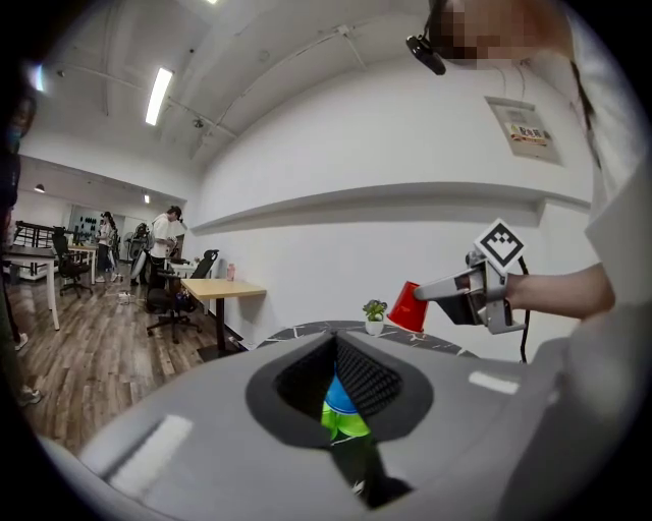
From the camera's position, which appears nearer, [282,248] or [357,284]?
[357,284]

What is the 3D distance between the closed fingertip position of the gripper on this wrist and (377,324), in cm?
60.6

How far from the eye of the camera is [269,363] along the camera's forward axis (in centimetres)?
6.6

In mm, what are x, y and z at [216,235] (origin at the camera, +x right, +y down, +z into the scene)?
(-1778, -366, 2108)

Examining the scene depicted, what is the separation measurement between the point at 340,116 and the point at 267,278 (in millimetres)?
1536

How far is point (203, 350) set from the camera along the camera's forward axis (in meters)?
1.13

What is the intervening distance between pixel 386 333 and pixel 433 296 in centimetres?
55.6

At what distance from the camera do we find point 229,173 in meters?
1.84

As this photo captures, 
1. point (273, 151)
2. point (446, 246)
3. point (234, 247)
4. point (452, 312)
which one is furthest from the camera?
point (234, 247)

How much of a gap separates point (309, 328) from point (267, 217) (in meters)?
1.22

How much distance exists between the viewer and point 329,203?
1.10 metres

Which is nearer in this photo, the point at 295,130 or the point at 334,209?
the point at 334,209

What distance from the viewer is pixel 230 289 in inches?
44.78

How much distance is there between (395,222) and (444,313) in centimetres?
59.0

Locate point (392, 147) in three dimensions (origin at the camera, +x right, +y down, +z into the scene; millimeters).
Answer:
(379, -661, 749)

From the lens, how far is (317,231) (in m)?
1.14

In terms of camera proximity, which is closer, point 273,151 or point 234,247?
point 273,151

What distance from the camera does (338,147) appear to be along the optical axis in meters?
0.94

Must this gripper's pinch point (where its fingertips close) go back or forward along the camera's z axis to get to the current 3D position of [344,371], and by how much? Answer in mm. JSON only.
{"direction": "back", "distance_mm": 19}

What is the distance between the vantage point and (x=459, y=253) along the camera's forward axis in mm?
674

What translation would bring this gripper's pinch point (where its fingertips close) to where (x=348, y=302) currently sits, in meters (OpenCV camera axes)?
(0.123, 0.231, 0.848)

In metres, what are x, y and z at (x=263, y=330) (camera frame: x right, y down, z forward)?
(-0.629, 0.695, 1.337)

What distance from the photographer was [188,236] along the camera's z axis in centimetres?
302.0

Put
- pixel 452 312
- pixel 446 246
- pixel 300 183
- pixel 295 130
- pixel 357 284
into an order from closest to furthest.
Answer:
pixel 452 312, pixel 446 246, pixel 357 284, pixel 300 183, pixel 295 130

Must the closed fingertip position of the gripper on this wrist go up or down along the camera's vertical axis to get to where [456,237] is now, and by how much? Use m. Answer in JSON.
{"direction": "up", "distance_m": 0.168}

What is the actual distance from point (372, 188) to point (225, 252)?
1978 millimetres

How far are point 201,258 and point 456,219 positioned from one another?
11.732 ft
